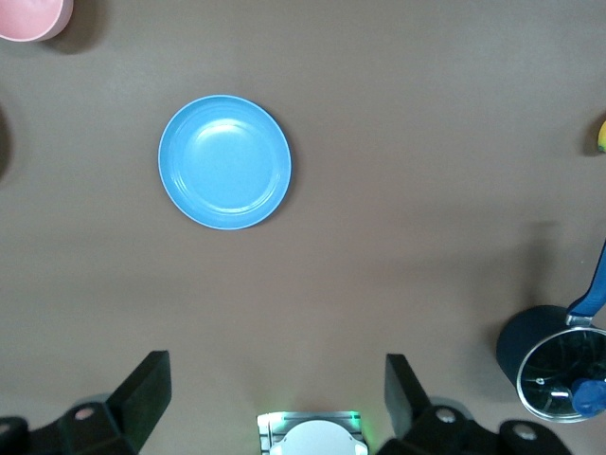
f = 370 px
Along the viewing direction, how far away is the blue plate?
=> ~22.1 inches.
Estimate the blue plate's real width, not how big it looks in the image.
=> ~7.9 inches.
